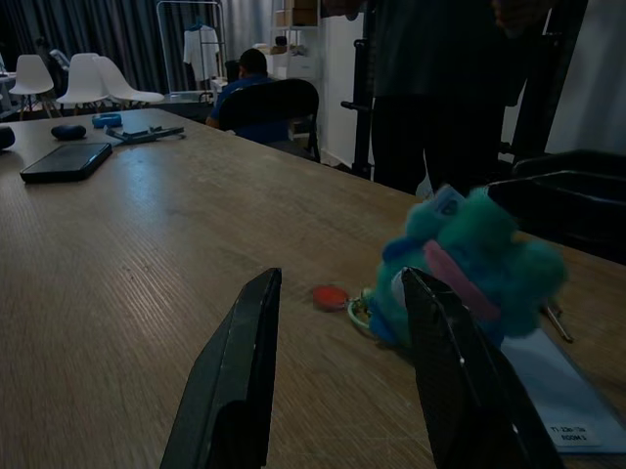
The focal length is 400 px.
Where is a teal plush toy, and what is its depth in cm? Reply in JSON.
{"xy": [460, 241], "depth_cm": 19.8}
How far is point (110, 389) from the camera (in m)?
0.209
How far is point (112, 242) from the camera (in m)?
0.362
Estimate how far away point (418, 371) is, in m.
0.097
